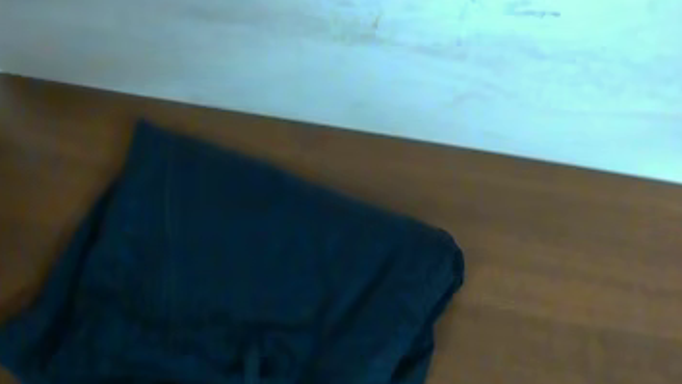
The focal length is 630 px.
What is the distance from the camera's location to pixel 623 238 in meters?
0.521

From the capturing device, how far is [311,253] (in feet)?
1.586

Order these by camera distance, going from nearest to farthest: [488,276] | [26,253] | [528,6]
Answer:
[528,6], [488,276], [26,253]

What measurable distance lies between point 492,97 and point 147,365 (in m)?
0.336

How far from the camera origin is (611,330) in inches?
18.92

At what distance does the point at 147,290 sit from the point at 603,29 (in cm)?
38.2

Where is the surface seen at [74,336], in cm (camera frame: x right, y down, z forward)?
(-19.7, 10.7, 47.7)

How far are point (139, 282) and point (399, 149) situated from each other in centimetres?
25.3

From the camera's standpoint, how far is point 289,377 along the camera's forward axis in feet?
1.446

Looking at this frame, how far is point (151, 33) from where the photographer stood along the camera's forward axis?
21.53 inches

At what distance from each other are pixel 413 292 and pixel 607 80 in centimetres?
21.7

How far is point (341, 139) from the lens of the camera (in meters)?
0.592

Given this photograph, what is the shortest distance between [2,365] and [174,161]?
0.204 meters

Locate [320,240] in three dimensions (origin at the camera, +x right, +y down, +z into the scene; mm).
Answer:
(-15, 37, 487)

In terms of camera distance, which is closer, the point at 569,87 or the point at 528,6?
the point at 528,6

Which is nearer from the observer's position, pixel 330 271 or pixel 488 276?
pixel 330 271

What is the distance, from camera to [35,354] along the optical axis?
1.580 ft

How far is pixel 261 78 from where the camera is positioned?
563 millimetres

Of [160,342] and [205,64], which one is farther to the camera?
[205,64]

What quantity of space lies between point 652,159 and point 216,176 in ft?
1.224

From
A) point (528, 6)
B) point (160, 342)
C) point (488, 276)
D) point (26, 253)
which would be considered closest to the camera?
point (528, 6)

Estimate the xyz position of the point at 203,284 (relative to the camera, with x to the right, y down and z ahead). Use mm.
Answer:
(-103, 70, 483)

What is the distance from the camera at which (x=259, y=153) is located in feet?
1.934
